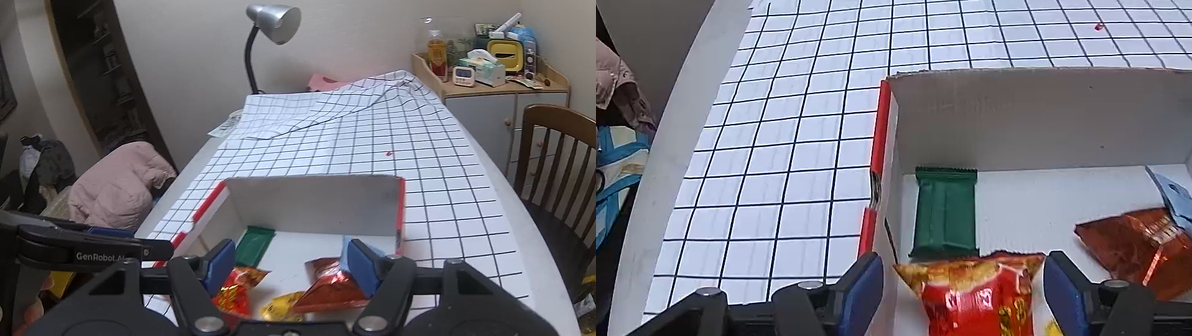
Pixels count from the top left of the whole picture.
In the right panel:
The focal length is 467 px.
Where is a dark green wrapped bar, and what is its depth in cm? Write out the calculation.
Pixel: (944, 212)
Endpoints: (916, 213), (975, 213)
Size in pixels = 975 - 916 = 59 px
Physical size ≈ 5.0 cm
Depth = focal length × physical size / size in pixels = 467 × 5.0 / 59 = 39.6 cm
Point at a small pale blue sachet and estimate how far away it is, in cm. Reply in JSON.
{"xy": [1184, 205], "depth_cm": 33.8}
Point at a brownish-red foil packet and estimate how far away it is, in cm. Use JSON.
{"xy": [1145, 246], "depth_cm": 30.5}
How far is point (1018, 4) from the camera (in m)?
0.64
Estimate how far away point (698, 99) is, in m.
0.51
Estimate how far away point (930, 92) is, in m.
0.36
